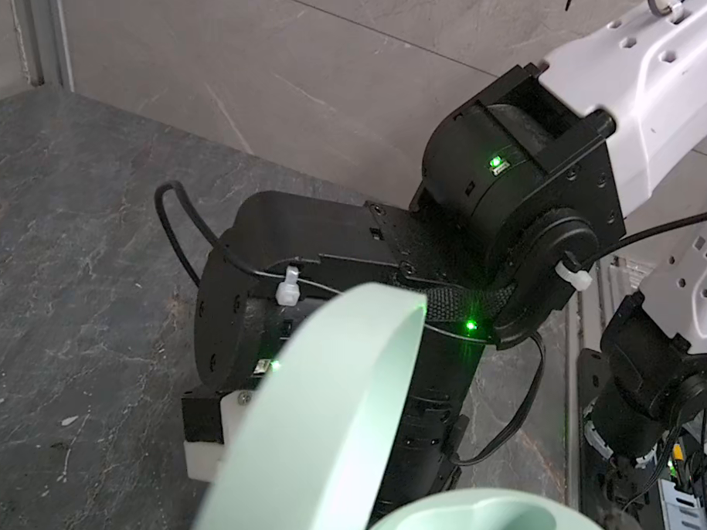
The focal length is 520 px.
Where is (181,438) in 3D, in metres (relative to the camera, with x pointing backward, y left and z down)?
(-0.421, 0.114, 0.116)

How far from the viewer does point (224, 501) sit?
0.233 feet

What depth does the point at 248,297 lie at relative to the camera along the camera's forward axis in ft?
0.623

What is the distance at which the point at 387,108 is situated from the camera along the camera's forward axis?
2.292 feet

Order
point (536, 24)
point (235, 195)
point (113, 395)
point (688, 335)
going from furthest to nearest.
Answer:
1. point (235, 195)
2. point (536, 24)
3. point (113, 395)
4. point (688, 335)

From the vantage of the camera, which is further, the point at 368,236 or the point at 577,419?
the point at 577,419

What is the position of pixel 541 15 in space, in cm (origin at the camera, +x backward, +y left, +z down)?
(-56.4, -21.8, -27.1)

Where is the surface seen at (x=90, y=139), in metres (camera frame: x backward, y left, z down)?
(-0.704, 0.287, -0.136)

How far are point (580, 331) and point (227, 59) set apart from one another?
22.03 inches

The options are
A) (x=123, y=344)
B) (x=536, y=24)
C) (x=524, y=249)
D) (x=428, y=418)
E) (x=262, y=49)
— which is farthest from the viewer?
(x=262, y=49)

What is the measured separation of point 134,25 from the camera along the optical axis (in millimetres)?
769

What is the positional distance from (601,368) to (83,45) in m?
0.774

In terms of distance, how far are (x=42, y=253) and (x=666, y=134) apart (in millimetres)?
533

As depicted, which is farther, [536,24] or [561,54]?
[536,24]

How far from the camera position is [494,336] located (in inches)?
8.51

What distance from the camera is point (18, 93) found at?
0.791 metres

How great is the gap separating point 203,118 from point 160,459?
1.694ft

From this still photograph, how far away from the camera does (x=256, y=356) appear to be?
0.194 m

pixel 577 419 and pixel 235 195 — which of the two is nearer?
pixel 577 419

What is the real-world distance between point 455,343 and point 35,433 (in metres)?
0.321

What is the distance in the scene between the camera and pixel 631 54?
0.624ft

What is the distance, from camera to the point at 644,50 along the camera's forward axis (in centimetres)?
18.7

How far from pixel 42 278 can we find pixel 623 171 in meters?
0.494
